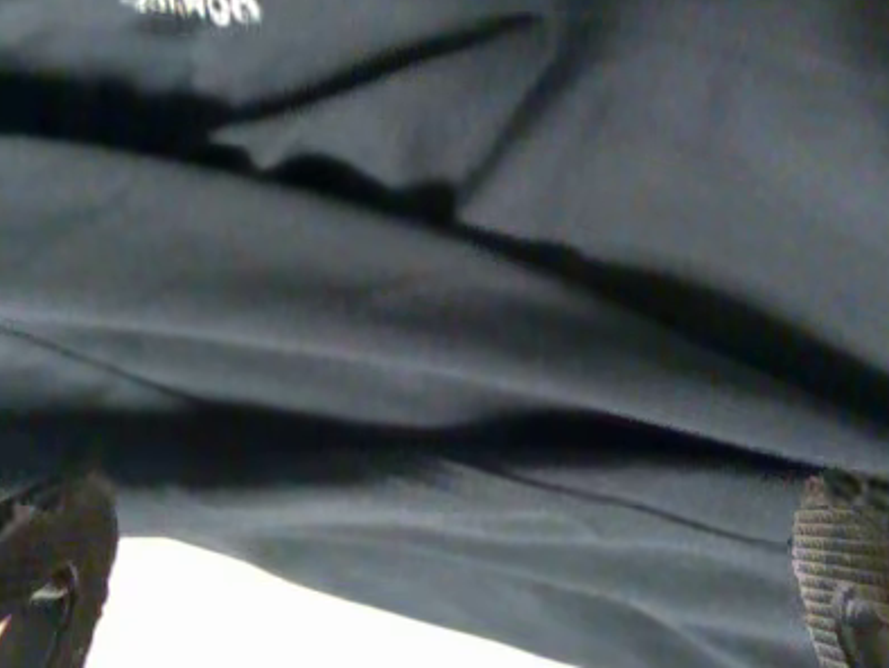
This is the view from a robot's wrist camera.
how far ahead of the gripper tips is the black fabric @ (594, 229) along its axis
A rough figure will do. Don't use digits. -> Nine centimetres
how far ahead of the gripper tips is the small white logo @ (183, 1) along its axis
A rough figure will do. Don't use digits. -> Twelve centimetres
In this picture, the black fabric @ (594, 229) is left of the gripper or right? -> Right
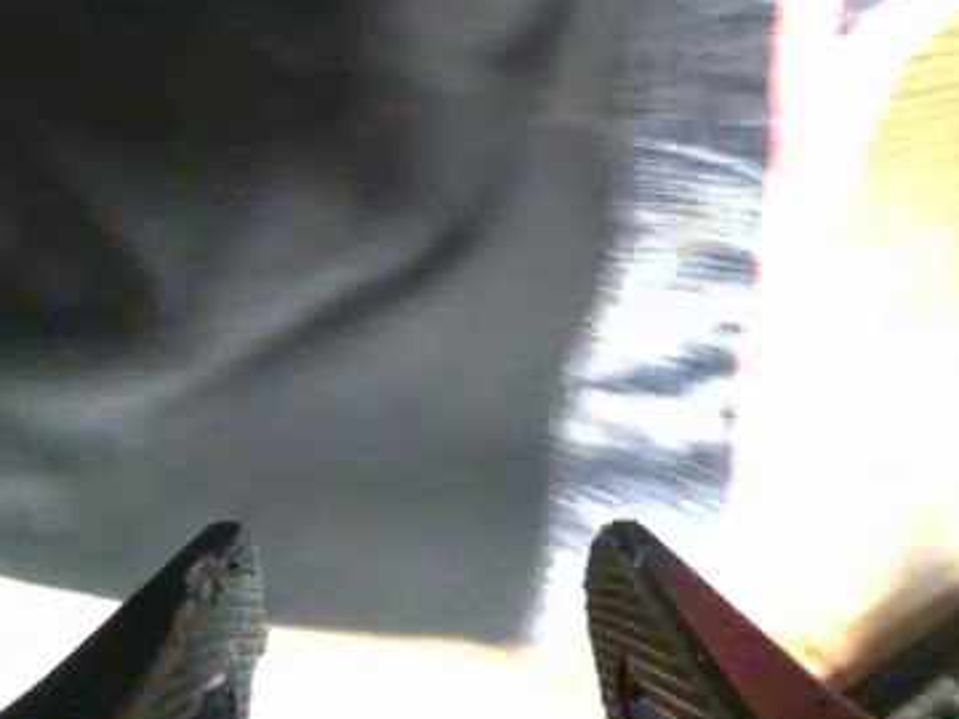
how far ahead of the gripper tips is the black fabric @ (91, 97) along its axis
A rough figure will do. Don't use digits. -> Seven centimetres
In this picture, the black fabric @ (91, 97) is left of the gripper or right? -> Left
